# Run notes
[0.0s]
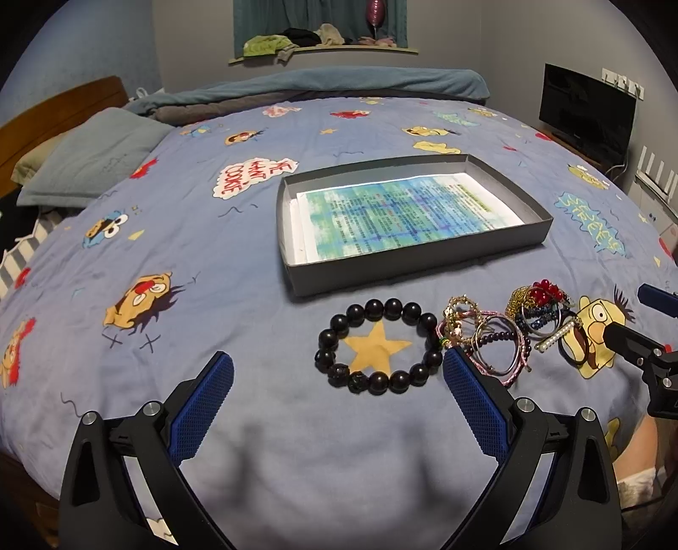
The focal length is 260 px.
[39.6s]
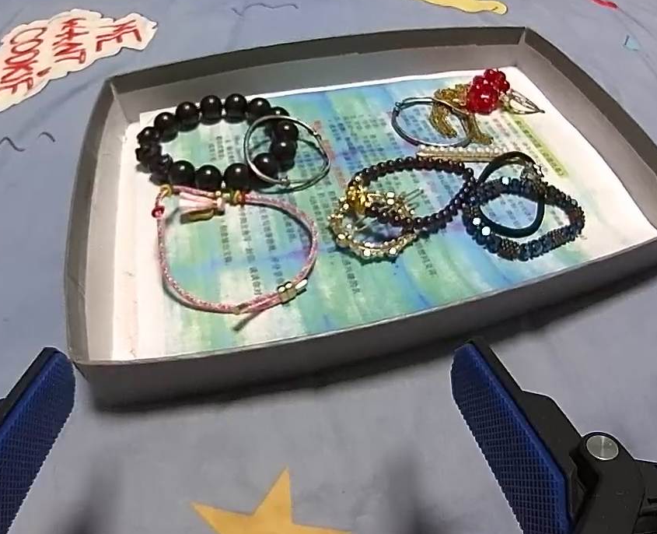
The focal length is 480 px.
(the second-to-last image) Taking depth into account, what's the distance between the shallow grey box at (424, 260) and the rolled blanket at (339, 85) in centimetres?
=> 112.9
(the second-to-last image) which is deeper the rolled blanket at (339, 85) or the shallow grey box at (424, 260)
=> rolled blanket
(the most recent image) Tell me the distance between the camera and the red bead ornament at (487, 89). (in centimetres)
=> 29.1
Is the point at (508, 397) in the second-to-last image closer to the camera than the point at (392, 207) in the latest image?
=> Yes.
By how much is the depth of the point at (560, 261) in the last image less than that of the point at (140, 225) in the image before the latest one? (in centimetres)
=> 12.0
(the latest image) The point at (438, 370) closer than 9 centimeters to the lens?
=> No.
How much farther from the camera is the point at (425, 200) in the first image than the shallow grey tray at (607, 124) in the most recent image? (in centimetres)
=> 6.2
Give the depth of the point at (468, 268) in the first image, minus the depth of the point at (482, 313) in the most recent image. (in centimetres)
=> 5.1
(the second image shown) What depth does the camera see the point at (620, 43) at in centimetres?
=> 37.8
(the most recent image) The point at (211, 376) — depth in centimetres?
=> 15.9
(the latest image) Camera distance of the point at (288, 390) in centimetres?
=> 17.4
